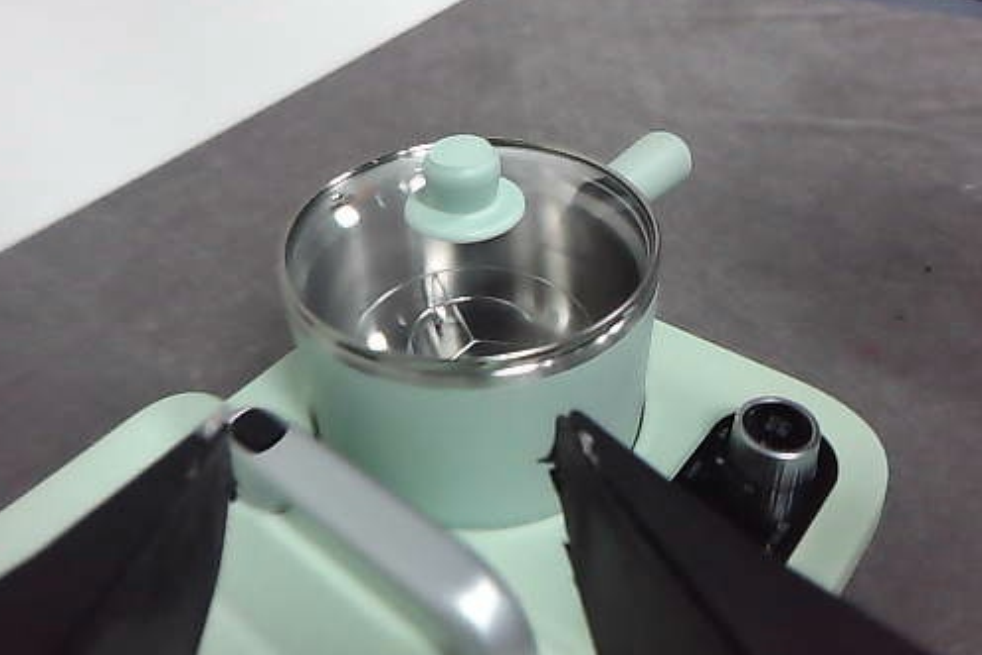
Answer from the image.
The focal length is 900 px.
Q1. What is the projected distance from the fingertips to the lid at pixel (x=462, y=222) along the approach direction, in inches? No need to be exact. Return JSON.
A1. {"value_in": 9}

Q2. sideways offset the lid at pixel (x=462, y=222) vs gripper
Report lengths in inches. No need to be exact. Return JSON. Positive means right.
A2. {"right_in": 1}

